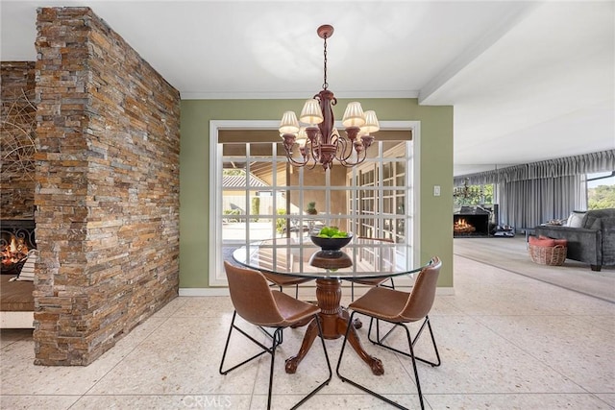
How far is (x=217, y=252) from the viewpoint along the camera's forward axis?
9.73 ft

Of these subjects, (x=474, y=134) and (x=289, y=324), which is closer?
(x=289, y=324)

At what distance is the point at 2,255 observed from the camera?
7.58 ft

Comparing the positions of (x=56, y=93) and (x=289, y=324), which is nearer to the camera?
(x=289, y=324)

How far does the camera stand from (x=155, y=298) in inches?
94.4

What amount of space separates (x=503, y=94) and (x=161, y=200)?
151 inches

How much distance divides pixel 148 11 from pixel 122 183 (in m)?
1.24

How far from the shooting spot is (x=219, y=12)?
5.66 feet

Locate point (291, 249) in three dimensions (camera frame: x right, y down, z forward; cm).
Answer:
(-13, 37, 208)

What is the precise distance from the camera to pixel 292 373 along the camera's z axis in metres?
1.57

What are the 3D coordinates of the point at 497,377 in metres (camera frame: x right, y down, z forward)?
(1.17, 1.06, 1.54)

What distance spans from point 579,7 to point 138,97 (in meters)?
3.21

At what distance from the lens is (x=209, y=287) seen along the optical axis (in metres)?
2.91

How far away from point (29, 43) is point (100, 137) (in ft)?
4.00

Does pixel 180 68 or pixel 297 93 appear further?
pixel 297 93

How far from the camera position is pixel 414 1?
163 centimetres

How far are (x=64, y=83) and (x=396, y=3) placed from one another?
2.24 m

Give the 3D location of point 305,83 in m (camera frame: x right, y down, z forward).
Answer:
(-0.03, -1.31, 2.69)

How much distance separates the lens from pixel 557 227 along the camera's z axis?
4.51 m

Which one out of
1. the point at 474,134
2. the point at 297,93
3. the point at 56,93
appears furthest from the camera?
the point at 474,134

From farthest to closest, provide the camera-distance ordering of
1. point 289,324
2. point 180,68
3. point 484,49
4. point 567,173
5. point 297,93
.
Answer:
point 567,173 → point 297,93 → point 180,68 → point 484,49 → point 289,324

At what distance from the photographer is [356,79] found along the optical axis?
8.57 feet

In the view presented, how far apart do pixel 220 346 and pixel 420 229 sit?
2.36 meters
